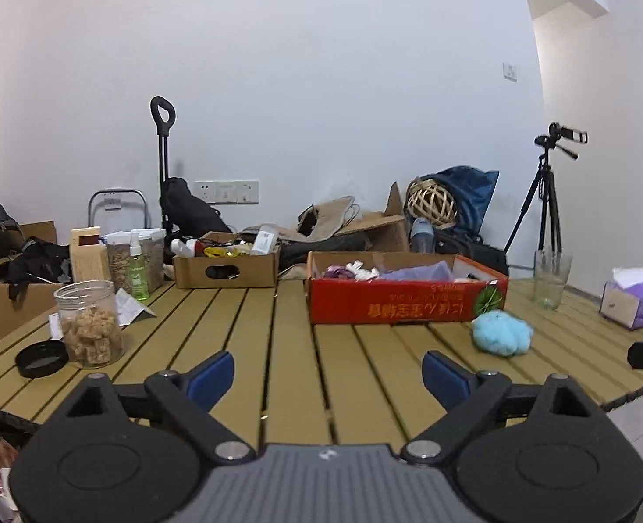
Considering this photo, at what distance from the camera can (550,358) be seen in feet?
1.145

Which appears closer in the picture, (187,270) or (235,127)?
(187,270)

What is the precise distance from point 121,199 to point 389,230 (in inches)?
42.00

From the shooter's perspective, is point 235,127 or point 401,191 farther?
point 401,191

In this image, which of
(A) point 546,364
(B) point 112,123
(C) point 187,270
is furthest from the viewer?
(B) point 112,123

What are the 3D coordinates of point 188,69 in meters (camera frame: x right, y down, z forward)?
(-0.548, -0.790, 1.096)

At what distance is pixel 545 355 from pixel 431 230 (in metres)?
0.626

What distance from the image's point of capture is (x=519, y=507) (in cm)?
3.5

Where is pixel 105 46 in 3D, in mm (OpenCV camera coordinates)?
(-985, -986, 998)

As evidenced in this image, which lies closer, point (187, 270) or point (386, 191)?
point (187, 270)

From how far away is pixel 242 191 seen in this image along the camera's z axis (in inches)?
48.42

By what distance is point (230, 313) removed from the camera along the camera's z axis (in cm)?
52.4

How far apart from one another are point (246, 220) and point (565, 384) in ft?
4.106

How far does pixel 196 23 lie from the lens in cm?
105.1

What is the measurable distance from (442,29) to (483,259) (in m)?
1.101

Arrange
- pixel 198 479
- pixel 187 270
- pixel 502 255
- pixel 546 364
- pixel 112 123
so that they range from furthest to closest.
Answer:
pixel 112 123 → pixel 502 255 → pixel 187 270 → pixel 546 364 → pixel 198 479

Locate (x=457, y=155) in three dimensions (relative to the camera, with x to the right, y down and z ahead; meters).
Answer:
(0.590, -0.467, 1.288)

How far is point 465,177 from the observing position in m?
1.141

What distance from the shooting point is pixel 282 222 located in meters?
1.270

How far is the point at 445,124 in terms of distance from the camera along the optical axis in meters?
1.258

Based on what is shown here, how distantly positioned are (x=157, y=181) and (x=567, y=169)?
289.7 centimetres

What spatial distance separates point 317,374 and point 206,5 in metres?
1.509

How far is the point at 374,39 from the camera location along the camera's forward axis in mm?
1157
